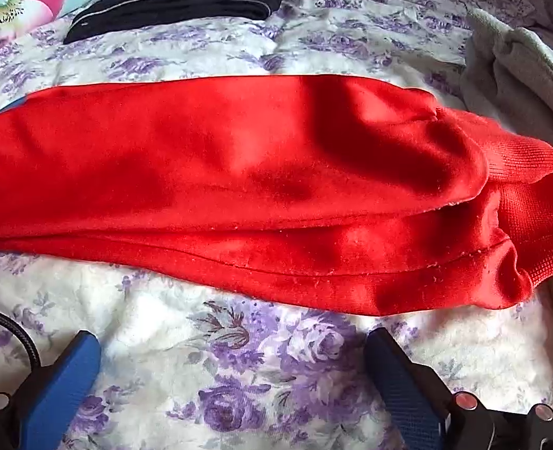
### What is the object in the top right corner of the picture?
It is a folded piece of grey fabric.

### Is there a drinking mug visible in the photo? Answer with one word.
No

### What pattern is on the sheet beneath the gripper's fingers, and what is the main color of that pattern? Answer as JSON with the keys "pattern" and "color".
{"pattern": "floral", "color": "purple"}

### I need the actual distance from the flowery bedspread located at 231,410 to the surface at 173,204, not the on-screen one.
71 mm

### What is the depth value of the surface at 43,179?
124 mm

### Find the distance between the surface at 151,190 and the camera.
114 mm

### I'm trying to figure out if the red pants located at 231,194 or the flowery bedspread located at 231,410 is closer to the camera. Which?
the flowery bedspread

